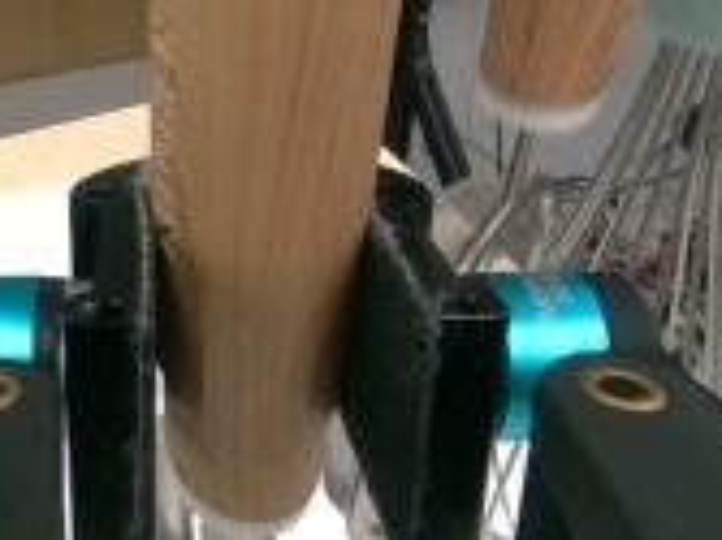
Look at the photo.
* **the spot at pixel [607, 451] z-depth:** 7 centimeters
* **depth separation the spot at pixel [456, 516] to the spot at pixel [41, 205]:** 50 centimeters
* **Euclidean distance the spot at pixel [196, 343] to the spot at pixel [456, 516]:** 3 centimeters
